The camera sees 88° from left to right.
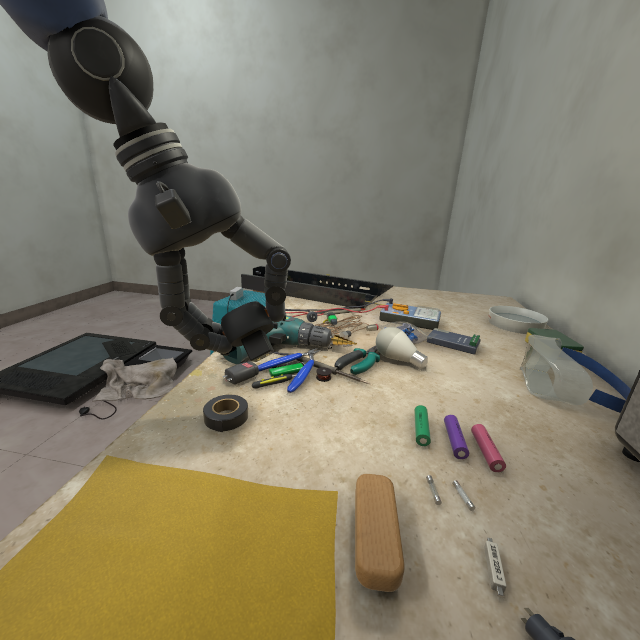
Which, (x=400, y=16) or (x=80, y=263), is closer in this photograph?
(x=400, y=16)

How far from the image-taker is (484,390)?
0.542 m

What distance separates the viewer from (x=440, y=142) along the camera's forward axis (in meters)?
2.217

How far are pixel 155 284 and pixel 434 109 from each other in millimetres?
2633

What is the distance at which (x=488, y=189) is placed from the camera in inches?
61.20

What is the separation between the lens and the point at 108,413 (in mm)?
1419

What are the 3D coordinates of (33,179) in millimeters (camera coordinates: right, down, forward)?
(-1999, -980, 2289)

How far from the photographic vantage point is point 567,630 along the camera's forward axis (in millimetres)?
239

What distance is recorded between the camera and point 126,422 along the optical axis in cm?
137.0

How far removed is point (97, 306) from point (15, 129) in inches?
49.74

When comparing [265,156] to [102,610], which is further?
[265,156]

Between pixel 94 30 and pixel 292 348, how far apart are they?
19.89 inches

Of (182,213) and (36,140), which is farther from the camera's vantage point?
(36,140)

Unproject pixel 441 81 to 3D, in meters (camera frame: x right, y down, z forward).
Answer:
(0.779, -1.529, 2.103)

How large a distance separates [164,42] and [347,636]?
322.4 cm

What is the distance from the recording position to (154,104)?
247.4 centimetres

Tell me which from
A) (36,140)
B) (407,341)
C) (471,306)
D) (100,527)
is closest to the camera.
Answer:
(100,527)

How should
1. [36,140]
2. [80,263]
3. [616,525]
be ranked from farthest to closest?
[80,263], [36,140], [616,525]

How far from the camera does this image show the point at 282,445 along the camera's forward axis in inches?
15.79

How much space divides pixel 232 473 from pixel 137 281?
3148mm

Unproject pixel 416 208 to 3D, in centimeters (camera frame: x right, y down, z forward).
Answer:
(70.0, -80.9, 238.2)

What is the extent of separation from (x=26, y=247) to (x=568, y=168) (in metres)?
3.064

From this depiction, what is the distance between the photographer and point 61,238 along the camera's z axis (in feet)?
8.321
